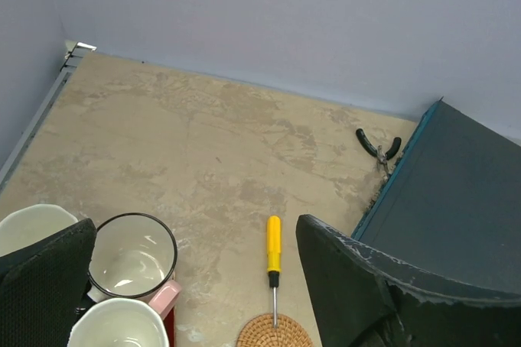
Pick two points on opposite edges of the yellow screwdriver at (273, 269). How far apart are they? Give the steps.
True size ≈ 14.1 cm
Edges: (273, 215), (273, 325)
Size in pixels = 325 − 215 = 110 px
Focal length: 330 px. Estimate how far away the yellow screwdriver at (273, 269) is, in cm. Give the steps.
Distance = focal length × true size / size in pixels = 330 × 14.1 / 110 = 42.3 cm
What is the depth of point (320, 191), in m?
0.521
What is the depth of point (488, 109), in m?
0.643
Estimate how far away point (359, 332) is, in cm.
8.7
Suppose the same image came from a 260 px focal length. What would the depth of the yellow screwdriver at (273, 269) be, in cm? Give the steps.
Distance = focal length × true size / size in pixels = 260 × 14.1 / 110 = 33.3 cm
